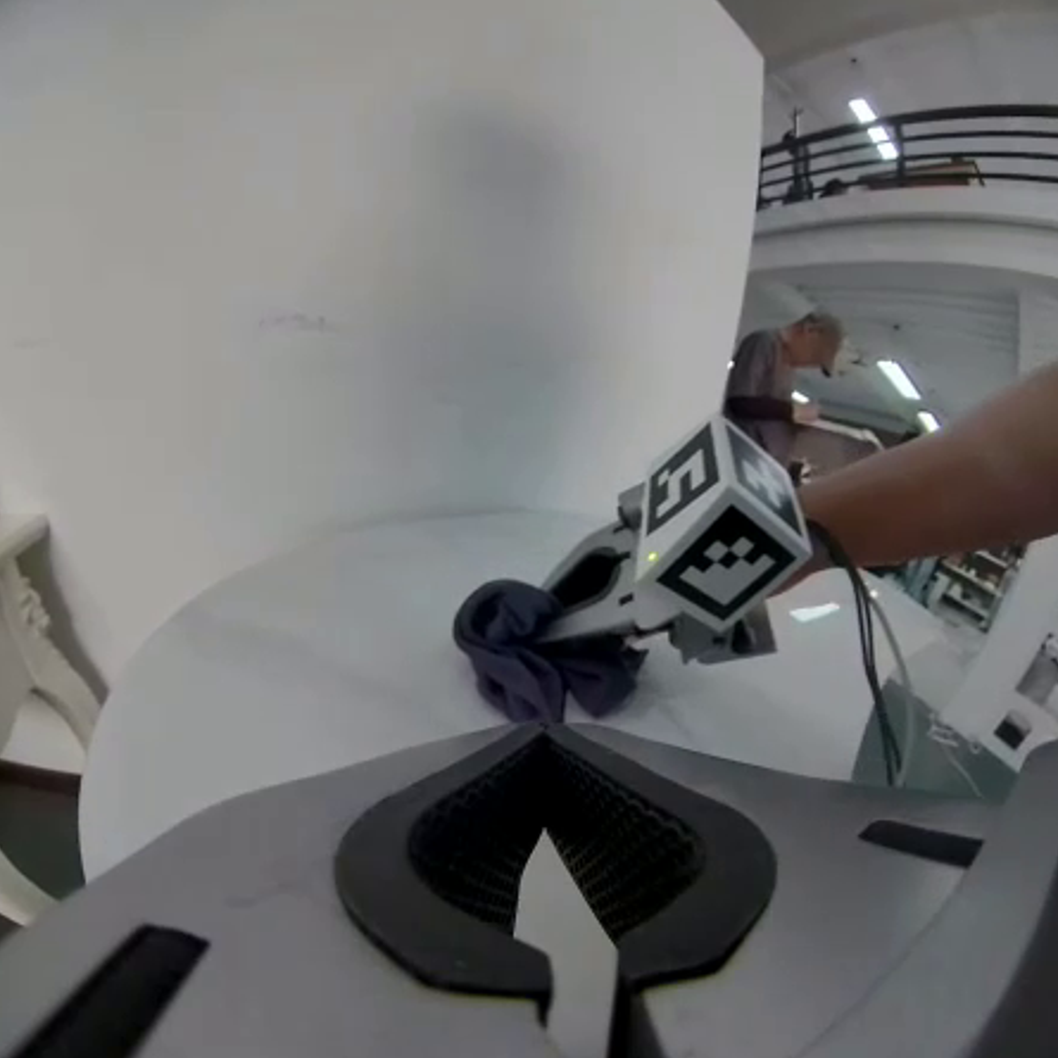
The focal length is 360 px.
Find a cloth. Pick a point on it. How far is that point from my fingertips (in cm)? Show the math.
Where the fingertips would meet: pixel (559, 713), depth ≈ 11.0 cm
Cloth: pixel (529, 681), depth ≈ 23.1 cm
Ahead = object depth - fingertip depth = 23.1 - 11.0 = 12.1 cm
Right of the fingertips ≈ -1.2 cm
Down from the fingertips ≈ 3.6 cm
Distance = √(ahead² + right² + down²) = √(12.1² + (-1.2)² + 3.6²) = 12.7 cm
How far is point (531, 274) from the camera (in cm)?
46.9
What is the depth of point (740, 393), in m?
1.186
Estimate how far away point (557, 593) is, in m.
0.283
